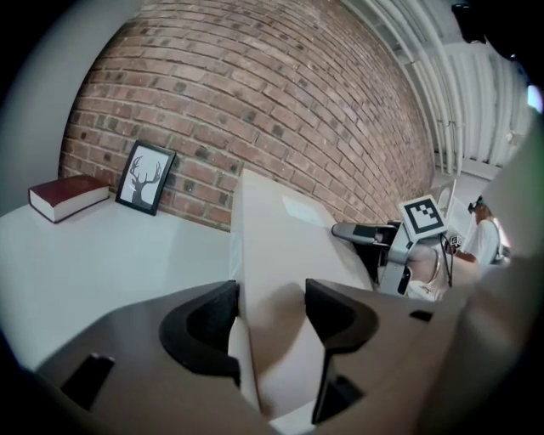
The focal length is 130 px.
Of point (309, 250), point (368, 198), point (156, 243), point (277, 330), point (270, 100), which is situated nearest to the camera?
point (277, 330)

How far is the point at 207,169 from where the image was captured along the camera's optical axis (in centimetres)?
37.9

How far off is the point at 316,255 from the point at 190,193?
0.42m

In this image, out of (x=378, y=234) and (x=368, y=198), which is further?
(x=368, y=198)

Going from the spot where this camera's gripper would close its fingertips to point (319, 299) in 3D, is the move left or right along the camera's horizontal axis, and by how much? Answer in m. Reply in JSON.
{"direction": "right", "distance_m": 0.023}

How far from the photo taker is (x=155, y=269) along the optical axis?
0.609 feet

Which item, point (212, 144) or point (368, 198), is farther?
point (368, 198)

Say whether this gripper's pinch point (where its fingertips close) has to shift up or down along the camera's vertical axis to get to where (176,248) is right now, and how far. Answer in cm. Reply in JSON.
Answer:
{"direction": "down", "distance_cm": 2.3}

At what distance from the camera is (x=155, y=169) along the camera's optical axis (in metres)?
0.30

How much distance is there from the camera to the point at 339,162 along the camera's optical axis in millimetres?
528

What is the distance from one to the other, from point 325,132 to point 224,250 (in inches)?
23.10

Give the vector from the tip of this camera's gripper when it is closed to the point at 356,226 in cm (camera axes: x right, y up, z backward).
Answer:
(13.8, 3.7, -8.8)

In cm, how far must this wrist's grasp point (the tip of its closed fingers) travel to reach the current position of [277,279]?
1.0

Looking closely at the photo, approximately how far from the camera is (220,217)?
445 millimetres

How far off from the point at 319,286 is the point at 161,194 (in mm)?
464

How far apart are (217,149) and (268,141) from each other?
174 millimetres

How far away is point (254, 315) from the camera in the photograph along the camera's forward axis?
7.2cm

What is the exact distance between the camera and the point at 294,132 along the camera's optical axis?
421mm

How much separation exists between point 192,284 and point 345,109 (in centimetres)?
83.5

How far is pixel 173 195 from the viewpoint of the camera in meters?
0.37

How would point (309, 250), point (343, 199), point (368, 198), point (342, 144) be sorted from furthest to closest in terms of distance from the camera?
point (368, 198)
point (343, 199)
point (342, 144)
point (309, 250)

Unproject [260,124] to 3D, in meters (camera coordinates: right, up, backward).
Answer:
(-0.038, 0.314, -0.378)

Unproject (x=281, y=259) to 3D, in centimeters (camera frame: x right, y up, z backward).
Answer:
(0.9, -3.9, -11.3)

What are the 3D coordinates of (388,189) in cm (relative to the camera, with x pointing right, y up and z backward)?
(84.6, 20.6, -73.7)

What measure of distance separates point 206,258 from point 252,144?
0.37m

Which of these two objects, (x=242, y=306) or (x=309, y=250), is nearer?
(x=242, y=306)

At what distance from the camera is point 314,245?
0.469 feet
